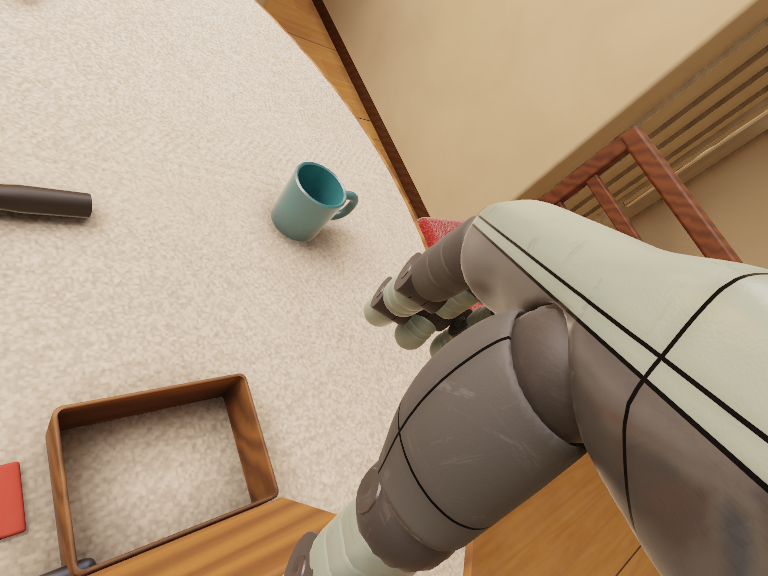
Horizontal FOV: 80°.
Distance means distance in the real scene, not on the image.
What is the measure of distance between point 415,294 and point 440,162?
1909 millimetres

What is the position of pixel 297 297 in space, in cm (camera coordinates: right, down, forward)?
(-9.5, 1.0, 50.6)

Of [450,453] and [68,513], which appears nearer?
[450,453]

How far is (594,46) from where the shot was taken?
1513 millimetres

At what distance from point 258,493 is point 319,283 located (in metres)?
0.242

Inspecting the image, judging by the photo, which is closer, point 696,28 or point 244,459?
point 244,459

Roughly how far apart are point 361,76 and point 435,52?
19.70 inches

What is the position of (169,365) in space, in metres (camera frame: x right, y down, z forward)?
(-0.181, 0.065, 0.388)

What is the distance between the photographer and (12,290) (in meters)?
0.348

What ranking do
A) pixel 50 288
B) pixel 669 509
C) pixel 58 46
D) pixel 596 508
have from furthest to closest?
pixel 596 508
pixel 58 46
pixel 50 288
pixel 669 509

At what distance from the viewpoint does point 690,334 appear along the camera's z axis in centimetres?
6.7

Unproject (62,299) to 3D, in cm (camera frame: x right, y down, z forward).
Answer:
(-25.6, 0.9, 36.5)

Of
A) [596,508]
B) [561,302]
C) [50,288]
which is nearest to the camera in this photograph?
[561,302]

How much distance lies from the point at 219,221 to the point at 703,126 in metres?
2.042

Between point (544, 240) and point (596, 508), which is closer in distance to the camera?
point (544, 240)

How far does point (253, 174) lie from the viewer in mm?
564

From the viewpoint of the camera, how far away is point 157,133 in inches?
20.02

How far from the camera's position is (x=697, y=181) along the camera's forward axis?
2.413 meters

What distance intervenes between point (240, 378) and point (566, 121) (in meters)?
1.572

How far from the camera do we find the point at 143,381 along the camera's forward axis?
36.9 centimetres

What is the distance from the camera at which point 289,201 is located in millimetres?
507

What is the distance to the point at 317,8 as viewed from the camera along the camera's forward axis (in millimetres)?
2609

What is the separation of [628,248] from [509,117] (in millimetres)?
1834
